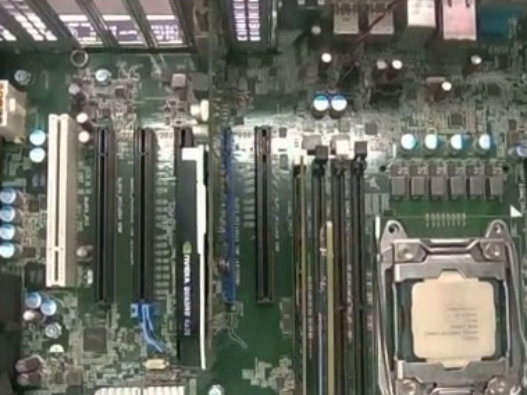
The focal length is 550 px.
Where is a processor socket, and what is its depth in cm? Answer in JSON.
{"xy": [451, 316], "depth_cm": 28.1}
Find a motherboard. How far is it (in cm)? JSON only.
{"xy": [269, 387], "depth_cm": 28.2}
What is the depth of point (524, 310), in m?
0.29
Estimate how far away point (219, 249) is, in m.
0.24
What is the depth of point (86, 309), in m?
0.28
